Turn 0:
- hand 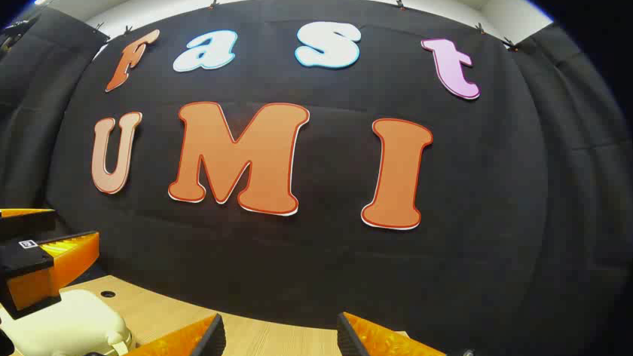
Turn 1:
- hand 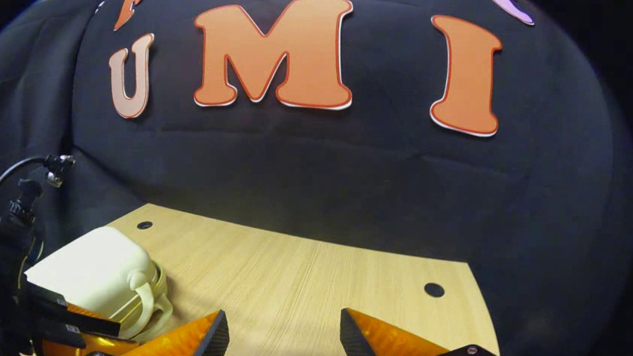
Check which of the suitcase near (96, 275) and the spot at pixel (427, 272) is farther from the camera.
the spot at pixel (427, 272)
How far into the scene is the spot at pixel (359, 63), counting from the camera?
about 0.434 m
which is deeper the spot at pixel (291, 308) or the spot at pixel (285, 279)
the spot at pixel (285, 279)
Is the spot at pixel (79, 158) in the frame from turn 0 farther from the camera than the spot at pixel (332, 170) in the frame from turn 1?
yes
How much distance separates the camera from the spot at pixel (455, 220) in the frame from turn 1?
about 0.525 m
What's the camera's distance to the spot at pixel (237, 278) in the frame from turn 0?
about 0.594 m
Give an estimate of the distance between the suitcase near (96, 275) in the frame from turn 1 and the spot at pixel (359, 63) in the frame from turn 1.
about 0.603 m
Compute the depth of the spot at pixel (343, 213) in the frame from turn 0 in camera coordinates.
about 0.583 m
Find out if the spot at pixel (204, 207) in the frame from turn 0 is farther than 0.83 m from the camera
no
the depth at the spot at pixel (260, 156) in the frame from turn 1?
about 0.569 m
